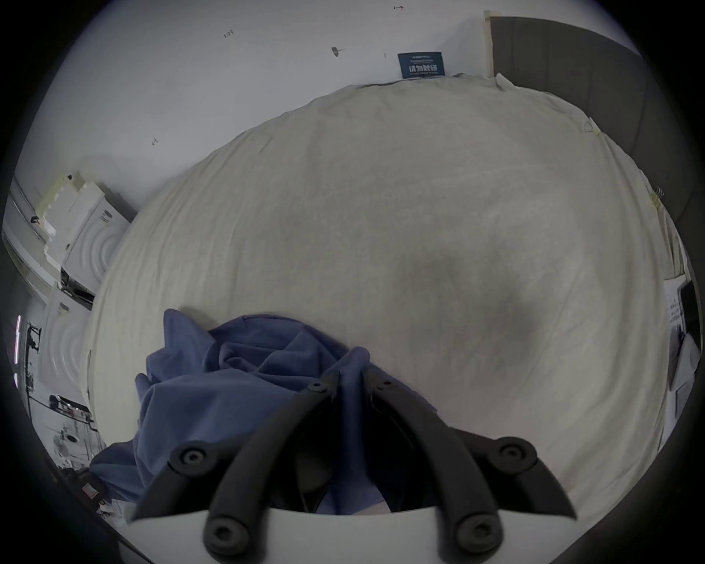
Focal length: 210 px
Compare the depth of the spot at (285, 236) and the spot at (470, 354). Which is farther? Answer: spot at (285, 236)
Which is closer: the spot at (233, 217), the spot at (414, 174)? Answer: spot at (414, 174)
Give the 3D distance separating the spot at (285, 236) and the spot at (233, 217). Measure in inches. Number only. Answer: 4.8
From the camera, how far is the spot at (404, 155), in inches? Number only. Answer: 8.2
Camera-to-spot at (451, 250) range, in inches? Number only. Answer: 5.6
